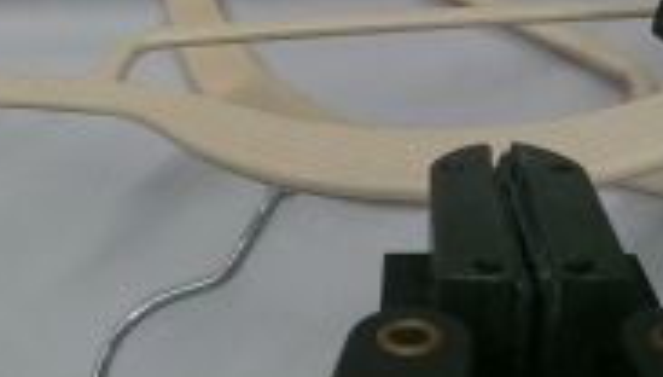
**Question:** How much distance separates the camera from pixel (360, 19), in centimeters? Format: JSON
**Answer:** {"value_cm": 21.7}

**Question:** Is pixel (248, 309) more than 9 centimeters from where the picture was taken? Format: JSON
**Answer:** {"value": true}

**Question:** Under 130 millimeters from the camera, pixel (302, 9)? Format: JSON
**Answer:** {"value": false}

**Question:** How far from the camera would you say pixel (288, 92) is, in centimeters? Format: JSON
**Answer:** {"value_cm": 21.4}

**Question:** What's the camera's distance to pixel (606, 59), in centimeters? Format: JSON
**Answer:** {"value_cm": 20.4}

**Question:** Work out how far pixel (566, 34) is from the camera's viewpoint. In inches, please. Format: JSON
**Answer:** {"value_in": 8.2}

